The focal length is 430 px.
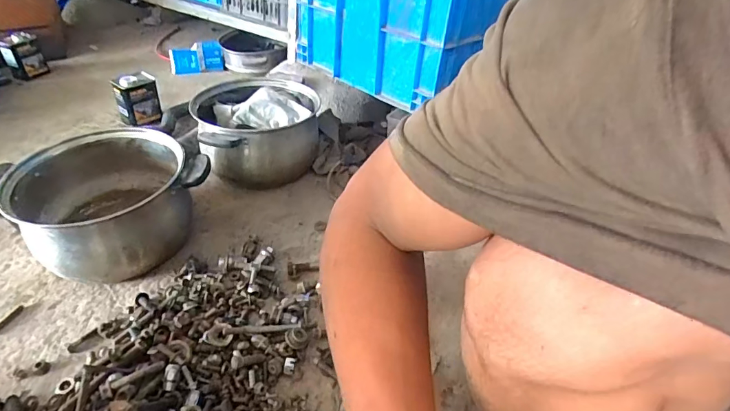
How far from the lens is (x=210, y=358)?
23.34 inches

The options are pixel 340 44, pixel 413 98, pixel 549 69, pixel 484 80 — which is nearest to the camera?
pixel 549 69

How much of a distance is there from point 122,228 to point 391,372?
57.6 cm

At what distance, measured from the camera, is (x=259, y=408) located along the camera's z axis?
550mm

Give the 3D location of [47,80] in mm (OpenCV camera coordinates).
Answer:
(-1037, -406, 1347)

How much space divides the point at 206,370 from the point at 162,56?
55.00 inches

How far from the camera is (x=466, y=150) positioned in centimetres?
18.8

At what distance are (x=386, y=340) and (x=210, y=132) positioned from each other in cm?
70.6

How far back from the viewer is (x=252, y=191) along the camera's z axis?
922 millimetres

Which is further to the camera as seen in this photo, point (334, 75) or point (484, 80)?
point (334, 75)

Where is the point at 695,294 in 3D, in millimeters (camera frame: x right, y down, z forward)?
(106, 28, 143)

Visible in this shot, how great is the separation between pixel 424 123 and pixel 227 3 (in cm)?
145.3

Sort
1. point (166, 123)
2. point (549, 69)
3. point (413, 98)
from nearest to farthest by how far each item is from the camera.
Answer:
point (549, 69)
point (413, 98)
point (166, 123)

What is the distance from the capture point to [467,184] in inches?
7.63

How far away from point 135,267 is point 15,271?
222 millimetres

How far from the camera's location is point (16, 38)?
131.2 centimetres

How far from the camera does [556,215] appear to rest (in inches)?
6.44

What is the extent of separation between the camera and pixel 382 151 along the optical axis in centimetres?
28.6

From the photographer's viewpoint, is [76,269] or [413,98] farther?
[413,98]

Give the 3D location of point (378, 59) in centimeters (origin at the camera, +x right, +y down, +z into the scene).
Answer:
(2.7, -29.5, 86.2)

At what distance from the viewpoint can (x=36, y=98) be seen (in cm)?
125.0

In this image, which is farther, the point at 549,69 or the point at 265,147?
the point at 265,147

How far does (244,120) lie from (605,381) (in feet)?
2.805
